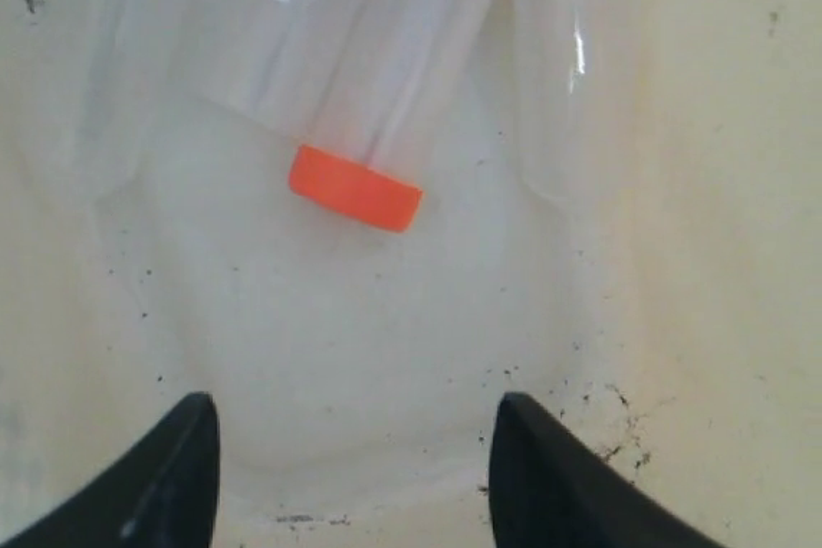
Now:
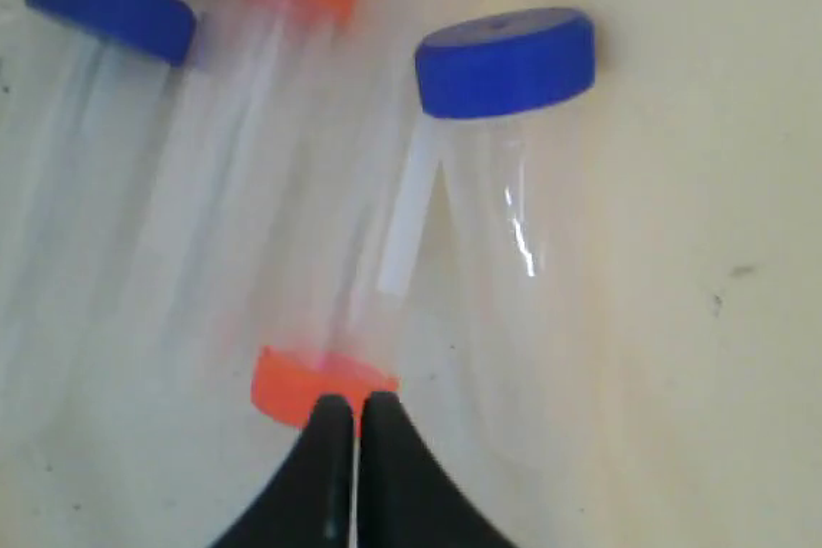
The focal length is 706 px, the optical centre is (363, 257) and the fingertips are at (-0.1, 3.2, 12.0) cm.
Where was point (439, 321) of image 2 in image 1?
[490, 108]
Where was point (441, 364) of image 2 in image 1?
[489, 150]
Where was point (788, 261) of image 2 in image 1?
out of view
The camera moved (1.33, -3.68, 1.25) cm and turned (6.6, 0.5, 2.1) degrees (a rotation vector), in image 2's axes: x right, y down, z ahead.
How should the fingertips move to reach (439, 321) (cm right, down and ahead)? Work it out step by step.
Same point in image 1: (490, 108)
Lens distortion: small
Without the rotation = (490, 108) rotated by (-6.6, -0.5, -2.1) degrees = (477, 187)
Parallax in y = 187 - 321 = -134 px
Pixels from centre = 187 - 257 = -70 px
Depth = (focal length * move down - pixels from centre * move ahead) / parallax = (706 * (-3.68) - (-70) * 1.25) / (-134) = (-2598.08 - (-87.5)) / (-134) = -2510.58 / (-134) = 18.7 cm
Right of the camera = (x - centre x) * depth / focal length = (439 - 363) * 18.7 / 706 = 2.0 cm
Down from the camera = (y - centre y) * depth / focal length = (321 - 257) * 18.7 / 706 = 1.7 cm
Offset = (right, down, depth) - fingertips = (2.0, 1.7, 18.7) - (-0.1, 3.2, 12.0) = (2.1, -1.5, 6.7) cm
If I closed now, would that point be between the fingertips? no
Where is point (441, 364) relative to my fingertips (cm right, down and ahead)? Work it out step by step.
Same point in image 1: (489, 150)
Lens distortion: small
Without the rotation = (489, 150) rotated by (-6.6, -0.5, -2.1) degrees = (479, 228)
Parallax in y = 228 - 364 = -136 px
Pixels from centre = 228 - 257 = -29 px
Depth = (focal length * move down - pixels from centre * move ahead) / parallax = (706 * (-3.68) - (-29) * 1.25) / (-136) = (-2598.08 - (-36.25)) / (-136) = -2561.83 / (-136) = 18.8 cm
Right of the camera = (x - centre x) * depth / focal length = (441 - 363) * 18.8 / 706 = 2.1 cm
Down from the camera = (y - centre y) * depth / focal length = (364 - 257) * 18.8 / 706 = 2.8 cm
Offset = (right, down, depth) - fingertips = (2.1, 2.8, 18.8) - (-0.1, 3.2, 12.0) = (2.2, -0.4, 6.8) cm
If I closed now, would that point be between the fingertips? no
